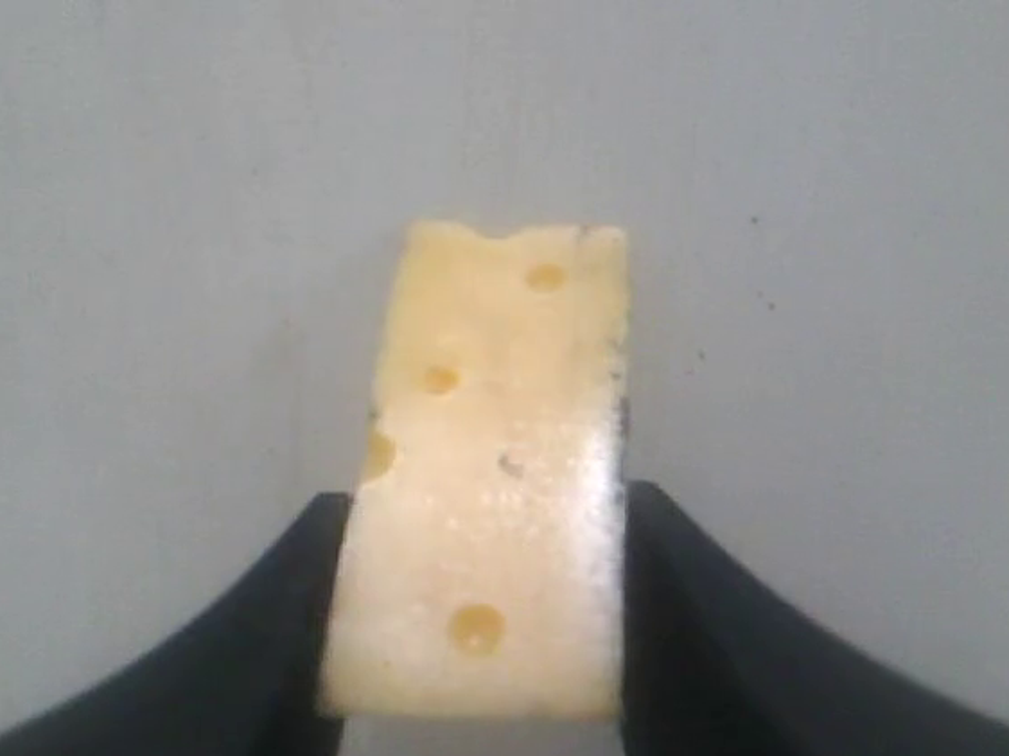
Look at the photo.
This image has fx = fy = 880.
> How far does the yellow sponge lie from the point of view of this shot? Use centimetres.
Looks like 10.8 cm.
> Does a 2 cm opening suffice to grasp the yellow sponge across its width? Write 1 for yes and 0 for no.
0
